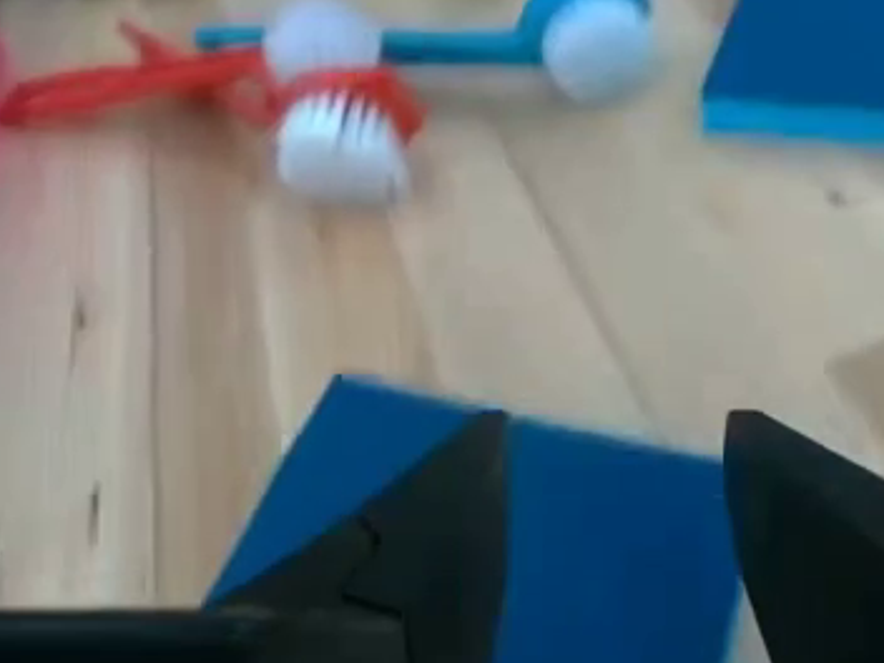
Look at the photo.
Input: How would the gripper need to translate, in its own coordinates, for its tips to touch the sponge near x=819, y=69, in centimetres? Answer in a sentence.
Output: Measured from the fingertips in the gripper frame, the sponge near x=819, y=69 lies 7.2 centimeters to the right, 4.1 centimeters up and 16.0 centimeters forward.
Input: What move in the gripper's own frame would carry the fingertips to the blue brush near x=578, y=36, in centimetres? Answer in a sentence.
Output: In the end effector's own frame, reaching the blue brush near x=578, y=36 takes a move of 0.1 centimeters to the left, 5.0 centimeters up and 17.5 centimeters forward.
